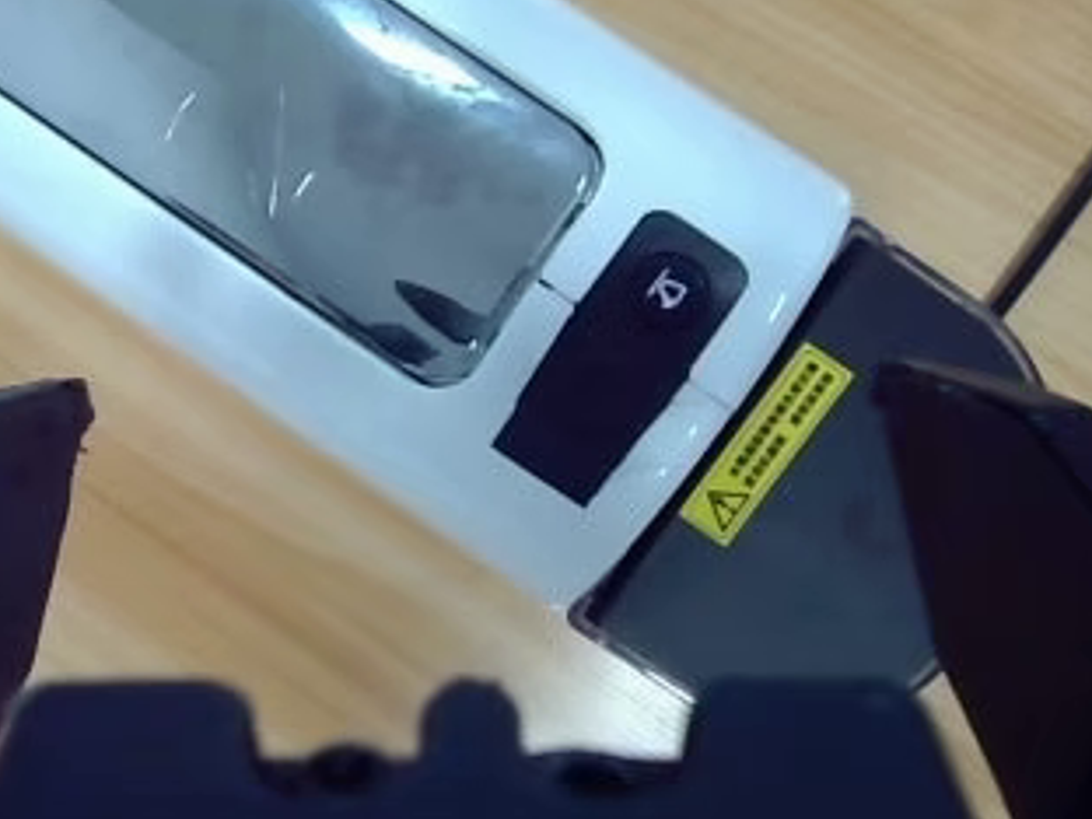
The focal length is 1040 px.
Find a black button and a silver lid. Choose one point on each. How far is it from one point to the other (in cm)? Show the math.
Black button: at (624, 341), depth ~ 16.7 cm
Silver lid: at (166, 8), depth ~ 17.3 cm
Offset in the image plane ~ 9.4 cm
Depth offset = 17.3 - 16.7 = 0.6 cm
Distance = sqrt(offset in the image plane**2 + depth offset**2) = sqrt(9.4**2 + 0.6**2) = 9.4 cm
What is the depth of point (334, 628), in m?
0.400
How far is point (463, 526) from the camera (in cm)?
19.3
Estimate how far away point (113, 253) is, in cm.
19.3
